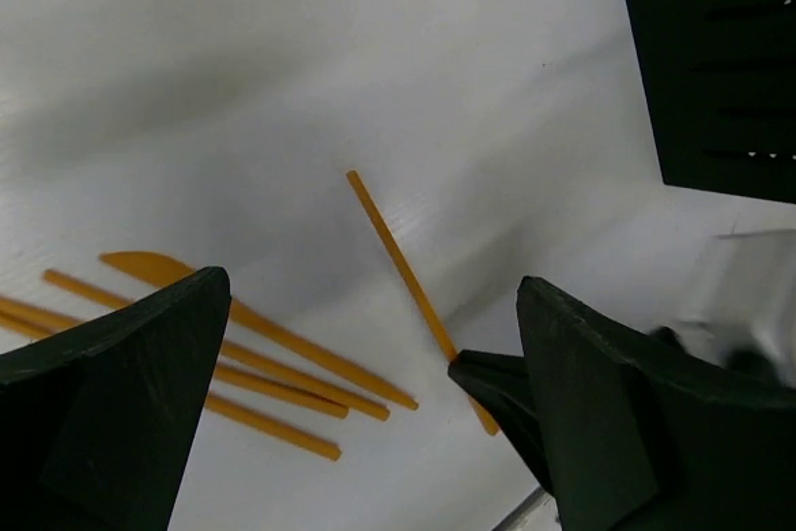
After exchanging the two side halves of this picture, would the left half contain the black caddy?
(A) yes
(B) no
(A) yes
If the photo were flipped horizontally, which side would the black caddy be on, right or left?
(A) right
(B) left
(B) left
